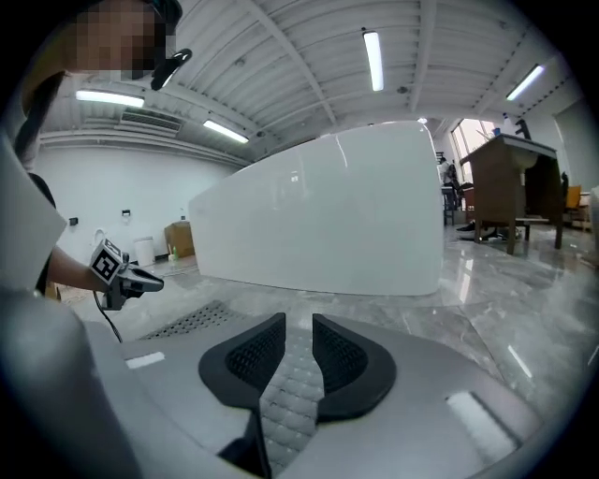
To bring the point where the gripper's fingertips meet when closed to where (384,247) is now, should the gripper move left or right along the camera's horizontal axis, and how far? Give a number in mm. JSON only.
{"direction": "right", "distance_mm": 253}

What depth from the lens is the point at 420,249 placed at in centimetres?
33.3

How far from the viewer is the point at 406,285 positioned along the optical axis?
359 millimetres

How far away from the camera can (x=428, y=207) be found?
311 mm

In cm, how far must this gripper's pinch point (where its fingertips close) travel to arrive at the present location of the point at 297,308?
34.1

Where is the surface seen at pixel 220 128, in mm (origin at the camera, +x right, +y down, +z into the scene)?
(-1560, -2224, 2135)

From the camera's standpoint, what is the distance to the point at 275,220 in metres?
0.525

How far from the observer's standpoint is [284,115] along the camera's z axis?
2.525 metres

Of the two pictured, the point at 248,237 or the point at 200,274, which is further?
the point at 200,274

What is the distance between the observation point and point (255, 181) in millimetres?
541

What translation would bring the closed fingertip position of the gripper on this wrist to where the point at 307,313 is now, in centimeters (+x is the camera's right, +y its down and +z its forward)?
(2.8, 15.2, 27.0)

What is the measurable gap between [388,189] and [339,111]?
3.582 metres

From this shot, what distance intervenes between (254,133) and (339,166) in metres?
3.490

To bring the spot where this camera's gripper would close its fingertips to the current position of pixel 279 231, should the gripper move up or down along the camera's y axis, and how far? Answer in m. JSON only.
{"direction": "up", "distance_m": 0.091}

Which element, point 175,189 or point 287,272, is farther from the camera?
point 175,189

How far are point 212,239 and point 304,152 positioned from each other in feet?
2.170

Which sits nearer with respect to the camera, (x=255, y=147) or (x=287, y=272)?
(x=287, y=272)

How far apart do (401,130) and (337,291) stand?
21.61 inches

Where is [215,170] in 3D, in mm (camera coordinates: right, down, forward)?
(-2359, -1992, 3403)

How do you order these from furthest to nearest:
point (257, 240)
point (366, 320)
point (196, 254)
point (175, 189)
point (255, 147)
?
point (255, 147), point (175, 189), point (196, 254), point (257, 240), point (366, 320)

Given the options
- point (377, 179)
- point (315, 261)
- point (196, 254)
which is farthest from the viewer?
point (196, 254)

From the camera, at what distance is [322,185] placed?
43.0 centimetres

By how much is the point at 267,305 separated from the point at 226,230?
436mm

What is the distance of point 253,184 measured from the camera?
0.550 meters

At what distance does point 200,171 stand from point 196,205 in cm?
332.6

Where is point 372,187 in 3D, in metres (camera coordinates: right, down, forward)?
(0.210, -0.156, 0.368)

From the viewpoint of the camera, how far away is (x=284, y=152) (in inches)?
18.47
